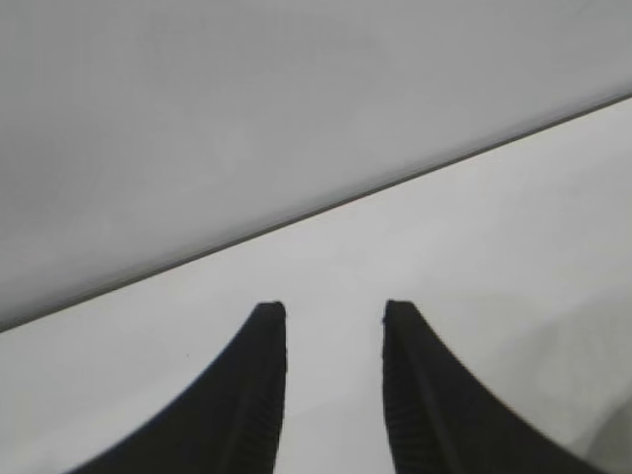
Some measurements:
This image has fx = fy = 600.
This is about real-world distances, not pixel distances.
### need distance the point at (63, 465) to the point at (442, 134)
about 0.270 m

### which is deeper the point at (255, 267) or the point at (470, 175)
the point at (470, 175)

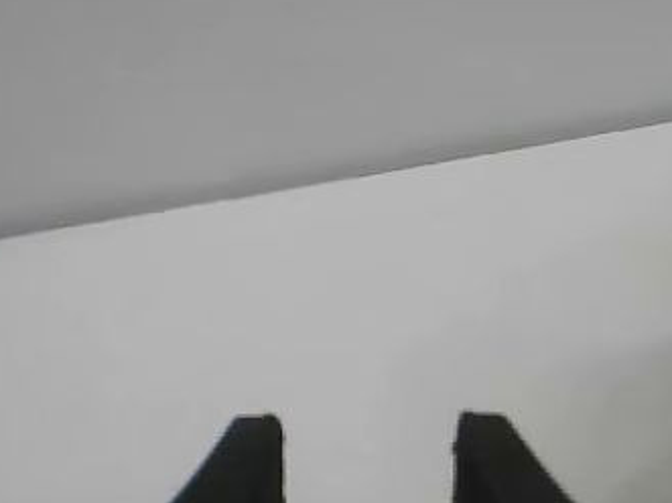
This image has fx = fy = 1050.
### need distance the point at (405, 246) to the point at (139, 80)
about 0.133 m

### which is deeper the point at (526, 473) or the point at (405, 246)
the point at (405, 246)

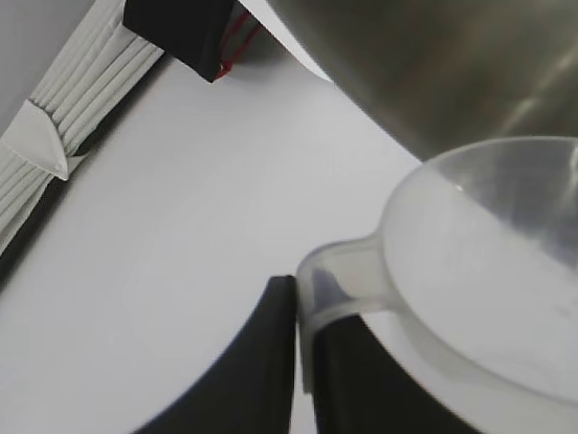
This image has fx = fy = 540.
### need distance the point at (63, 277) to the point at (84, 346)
about 0.080 m

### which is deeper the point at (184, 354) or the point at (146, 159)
the point at (146, 159)

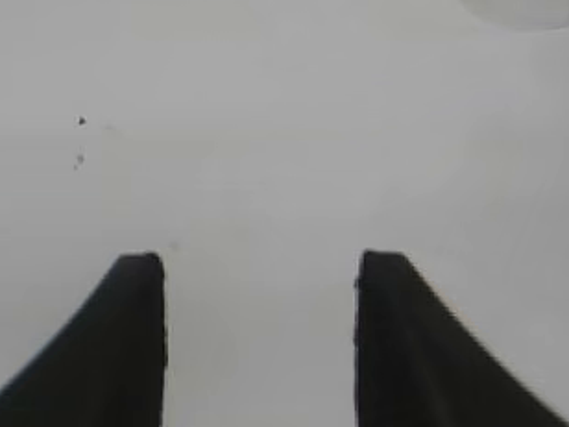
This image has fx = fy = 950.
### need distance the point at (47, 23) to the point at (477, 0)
about 0.165 m

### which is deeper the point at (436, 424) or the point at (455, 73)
the point at (455, 73)

